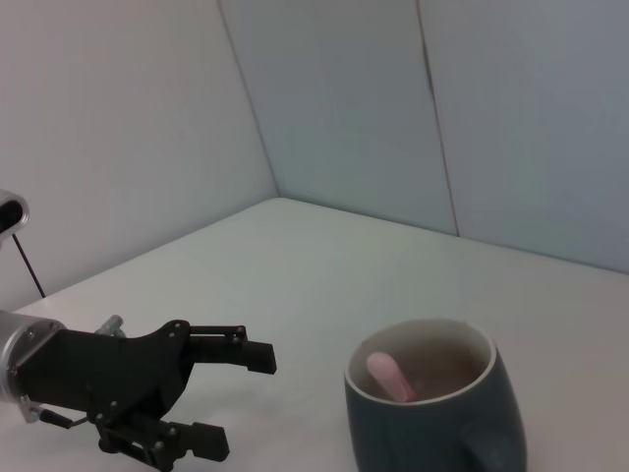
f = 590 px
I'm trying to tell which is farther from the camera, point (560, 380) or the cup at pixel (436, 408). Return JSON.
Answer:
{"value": "point (560, 380)"}
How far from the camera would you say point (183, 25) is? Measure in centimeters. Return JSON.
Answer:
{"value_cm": 81.5}
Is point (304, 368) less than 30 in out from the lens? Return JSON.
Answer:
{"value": true}
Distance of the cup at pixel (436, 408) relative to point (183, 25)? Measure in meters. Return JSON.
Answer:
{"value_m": 0.695}
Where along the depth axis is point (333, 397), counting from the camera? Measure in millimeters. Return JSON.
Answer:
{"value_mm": 440}
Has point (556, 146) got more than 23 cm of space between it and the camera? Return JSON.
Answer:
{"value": true}
